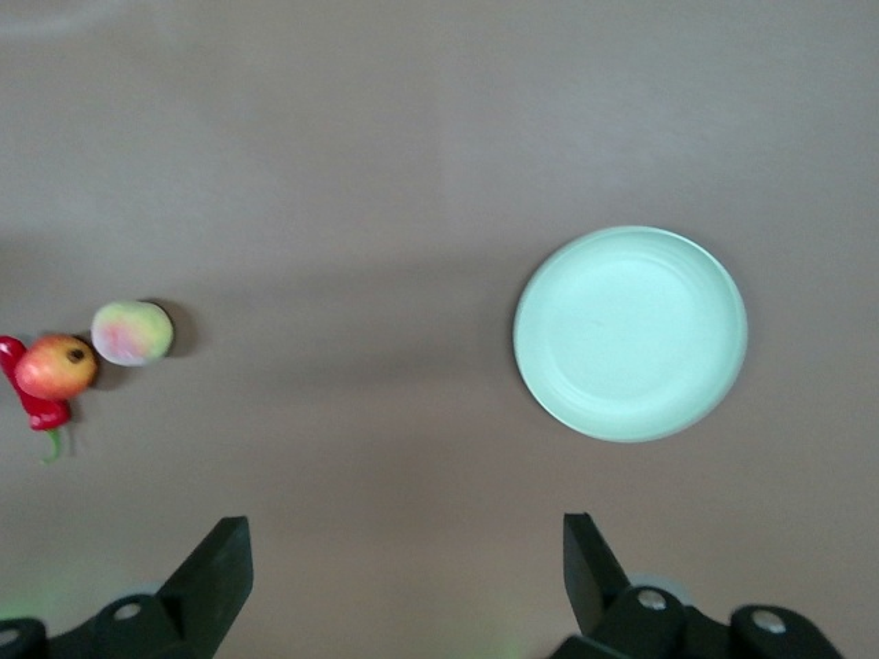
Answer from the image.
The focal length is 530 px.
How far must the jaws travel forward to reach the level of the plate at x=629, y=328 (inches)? About 15.6 in along the axis.
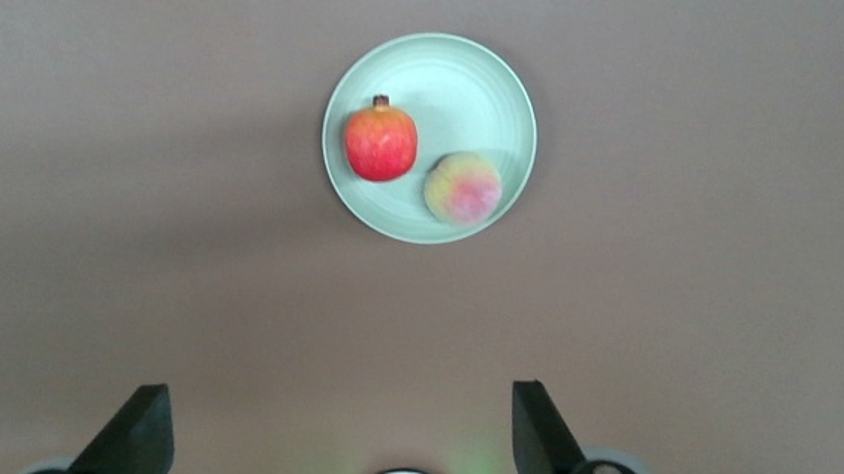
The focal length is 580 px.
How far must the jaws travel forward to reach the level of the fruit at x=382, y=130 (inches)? About 15.7 in along the axis.
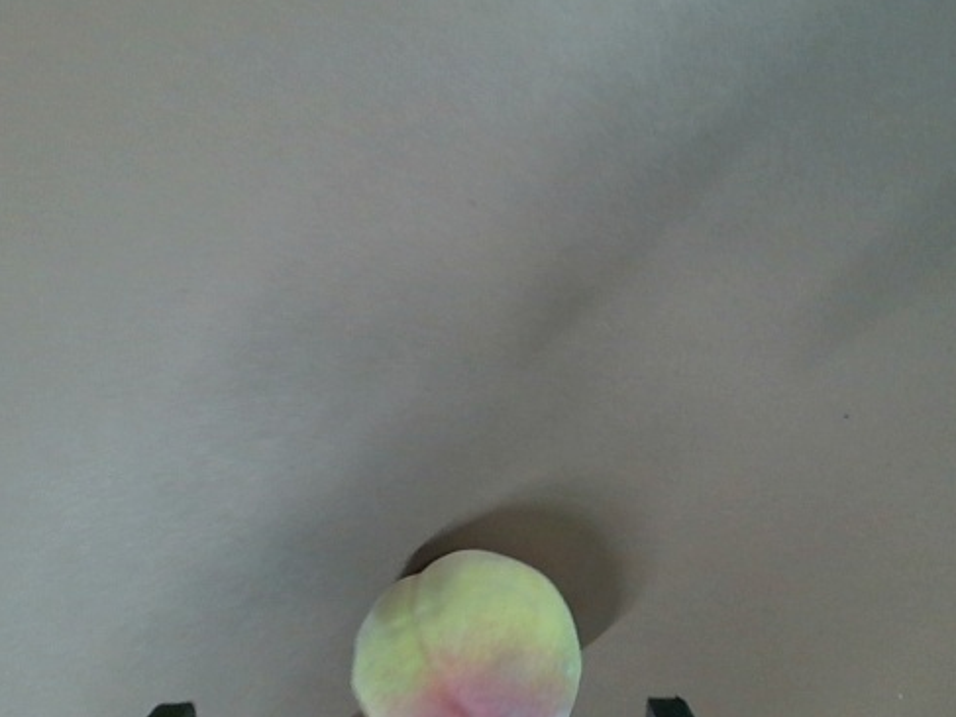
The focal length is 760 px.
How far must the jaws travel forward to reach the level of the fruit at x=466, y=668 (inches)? About 2.8 in along the axis.
